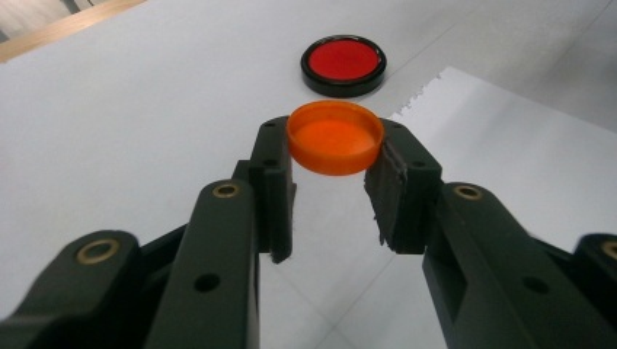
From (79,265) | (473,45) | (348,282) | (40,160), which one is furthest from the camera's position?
(473,45)

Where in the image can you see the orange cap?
(335, 135)

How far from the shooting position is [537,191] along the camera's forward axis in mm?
186

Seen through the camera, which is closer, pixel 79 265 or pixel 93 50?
pixel 79 265

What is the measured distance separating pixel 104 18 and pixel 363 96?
0.35 metres

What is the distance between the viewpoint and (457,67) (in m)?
0.26

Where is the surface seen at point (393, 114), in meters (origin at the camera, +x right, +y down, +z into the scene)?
(0.062, -0.044, 0.230)

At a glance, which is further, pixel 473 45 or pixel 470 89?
pixel 473 45

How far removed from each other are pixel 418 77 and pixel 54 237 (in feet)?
0.90

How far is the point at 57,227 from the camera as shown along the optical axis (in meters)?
0.19

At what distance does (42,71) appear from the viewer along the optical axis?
11.50 inches

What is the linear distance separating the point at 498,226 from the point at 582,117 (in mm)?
224

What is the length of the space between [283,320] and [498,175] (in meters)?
0.15

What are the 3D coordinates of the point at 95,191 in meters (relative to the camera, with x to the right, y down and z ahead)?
(-0.140, 0.011, 0.206)

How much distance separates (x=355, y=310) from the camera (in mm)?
153

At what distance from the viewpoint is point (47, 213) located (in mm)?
198

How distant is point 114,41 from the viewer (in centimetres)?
31.8

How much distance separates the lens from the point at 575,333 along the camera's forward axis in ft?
0.14
